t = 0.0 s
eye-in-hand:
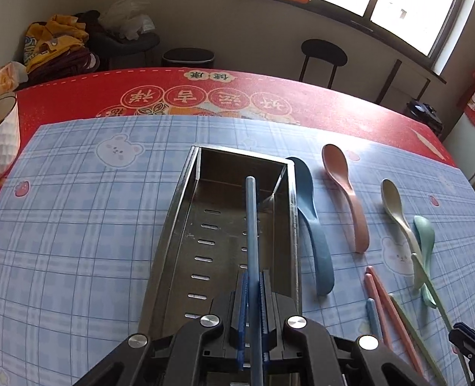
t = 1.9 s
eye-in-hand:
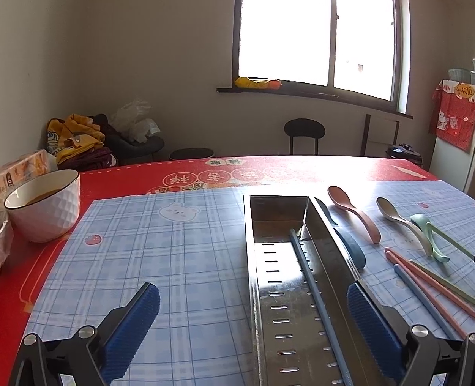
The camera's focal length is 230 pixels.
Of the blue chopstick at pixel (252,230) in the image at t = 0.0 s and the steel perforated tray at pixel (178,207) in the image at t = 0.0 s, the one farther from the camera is the steel perforated tray.
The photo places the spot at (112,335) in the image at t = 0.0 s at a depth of 0.129 m.
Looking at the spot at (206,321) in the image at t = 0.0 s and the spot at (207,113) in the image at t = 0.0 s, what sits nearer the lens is the spot at (206,321) in the image at t = 0.0 s.
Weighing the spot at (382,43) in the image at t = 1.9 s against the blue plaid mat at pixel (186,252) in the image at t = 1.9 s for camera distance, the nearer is the blue plaid mat at pixel (186,252) in the image at t = 1.9 s.
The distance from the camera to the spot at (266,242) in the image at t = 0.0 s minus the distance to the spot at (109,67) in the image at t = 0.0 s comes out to -0.548 m.
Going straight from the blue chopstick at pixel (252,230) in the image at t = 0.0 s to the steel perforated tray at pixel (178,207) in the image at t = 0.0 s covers 0.060 m.
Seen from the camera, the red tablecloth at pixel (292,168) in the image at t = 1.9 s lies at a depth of 0.552 m.
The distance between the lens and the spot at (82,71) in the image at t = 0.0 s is 0.525 m.
